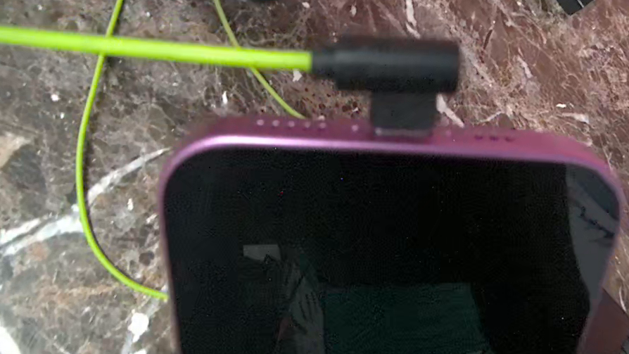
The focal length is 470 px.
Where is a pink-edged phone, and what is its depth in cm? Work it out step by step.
Location: (384, 270)
Edges: (174, 316), (588, 318)
Apparent size = √((588 − 174)² + (318 − 316)²) = 414 px
Physical size ≈ 6.8 cm
Distance from the camera = focal length × physical size ÷ apparent size = 470 × 6.8 ÷ 414 = 7.7 cm
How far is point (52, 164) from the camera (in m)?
0.203
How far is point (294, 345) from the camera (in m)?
0.080
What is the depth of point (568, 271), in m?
0.075
